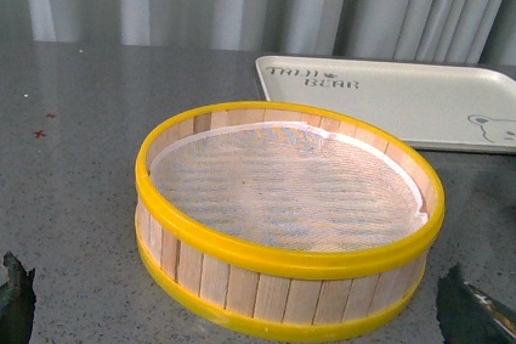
How much further along its pointing direction must the tool tip go to reach the level of the round yellow-rimmed wooden steamer basket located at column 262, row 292?
a) 5.3 inches b) 10.1 inches
a
Give the horizontal offset in the image from the fingertips to the round yellow-rimmed wooden steamer basket.
a) 1.4 inches to the left b) 1.4 inches to the right
b
